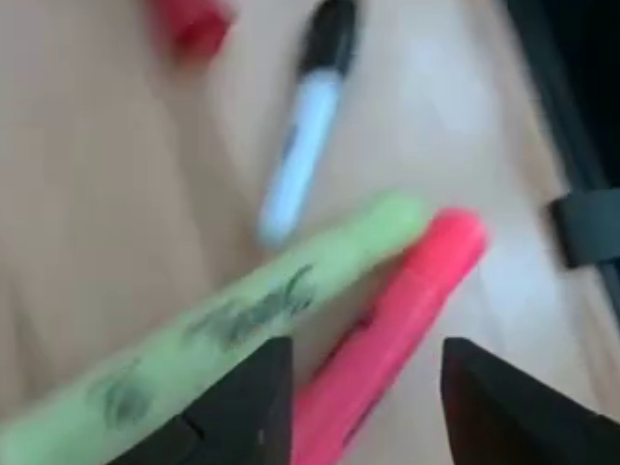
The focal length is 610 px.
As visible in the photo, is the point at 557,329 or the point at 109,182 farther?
the point at 557,329

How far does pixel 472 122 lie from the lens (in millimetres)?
210

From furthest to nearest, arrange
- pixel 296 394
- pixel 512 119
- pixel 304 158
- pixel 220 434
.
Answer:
pixel 512 119 → pixel 304 158 → pixel 296 394 → pixel 220 434

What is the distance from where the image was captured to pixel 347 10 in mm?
186

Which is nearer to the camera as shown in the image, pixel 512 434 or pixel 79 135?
pixel 512 434

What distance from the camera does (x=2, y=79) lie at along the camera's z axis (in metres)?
0.143

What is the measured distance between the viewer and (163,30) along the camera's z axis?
164 millimetres

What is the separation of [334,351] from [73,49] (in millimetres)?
99

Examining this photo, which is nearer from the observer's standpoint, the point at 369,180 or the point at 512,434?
the point at 512,434

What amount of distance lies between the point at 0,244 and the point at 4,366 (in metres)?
0.026

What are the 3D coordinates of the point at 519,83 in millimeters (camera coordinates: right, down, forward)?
(78, -55, 228)

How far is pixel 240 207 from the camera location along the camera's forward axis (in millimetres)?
160

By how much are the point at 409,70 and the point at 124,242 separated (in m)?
0.113

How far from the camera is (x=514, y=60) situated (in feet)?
0.758

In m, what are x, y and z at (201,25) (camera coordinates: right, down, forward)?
(-0.028, -0.053, 0.158)

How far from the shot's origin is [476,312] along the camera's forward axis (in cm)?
18.5

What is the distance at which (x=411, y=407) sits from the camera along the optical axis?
0.165m

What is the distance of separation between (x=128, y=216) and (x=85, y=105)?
0.030m

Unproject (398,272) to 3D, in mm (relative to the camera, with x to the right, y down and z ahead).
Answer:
(24, 11, 163)

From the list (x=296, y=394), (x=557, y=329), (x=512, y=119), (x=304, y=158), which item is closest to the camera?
(x=296, y=394)

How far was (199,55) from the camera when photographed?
167 mm

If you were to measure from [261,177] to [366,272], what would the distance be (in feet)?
0.126
